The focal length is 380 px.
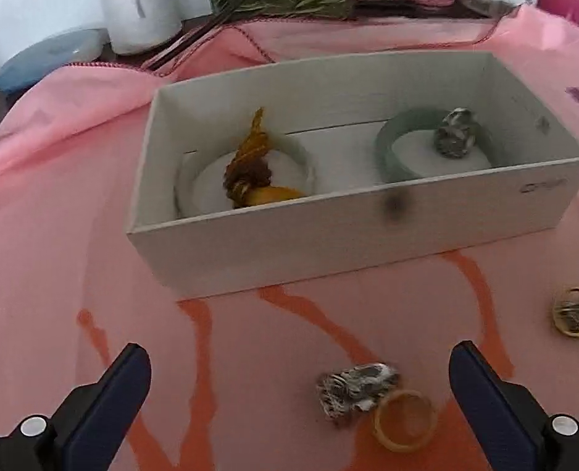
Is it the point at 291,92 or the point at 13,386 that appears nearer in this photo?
the point at 13,386

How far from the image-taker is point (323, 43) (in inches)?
9.93

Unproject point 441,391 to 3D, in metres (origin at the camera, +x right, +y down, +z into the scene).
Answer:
(0.054, 0.055, 0.119)

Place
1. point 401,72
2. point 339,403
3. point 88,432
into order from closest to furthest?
point 88,432 → point 339,403 → point 401,72

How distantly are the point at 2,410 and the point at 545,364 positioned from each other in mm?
234

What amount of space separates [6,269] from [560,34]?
1.582 ft

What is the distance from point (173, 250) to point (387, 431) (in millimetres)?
95

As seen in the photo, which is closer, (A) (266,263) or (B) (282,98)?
(A) (266,263)

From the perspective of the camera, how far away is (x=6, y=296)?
0.160 m

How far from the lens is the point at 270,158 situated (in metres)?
0.195

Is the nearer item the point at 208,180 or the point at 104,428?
the point at 104,428

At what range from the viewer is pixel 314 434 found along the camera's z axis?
116 millimetres

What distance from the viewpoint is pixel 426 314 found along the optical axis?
13.8 centimetres

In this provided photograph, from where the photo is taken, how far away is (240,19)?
0.253m

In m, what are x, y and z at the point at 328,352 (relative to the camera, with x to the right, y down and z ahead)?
(0.014, 0.043, 0.134)

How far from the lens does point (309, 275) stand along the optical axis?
0.492ft

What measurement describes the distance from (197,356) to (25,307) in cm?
10.0

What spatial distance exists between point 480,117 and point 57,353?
0.253 meters

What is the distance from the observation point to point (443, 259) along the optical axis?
15.2cm

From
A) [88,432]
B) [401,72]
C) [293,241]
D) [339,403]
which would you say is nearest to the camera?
[88,432]

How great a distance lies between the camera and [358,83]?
0.609 feet

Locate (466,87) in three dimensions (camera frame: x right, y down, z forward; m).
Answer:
(0.102, -0.086, 0.191)
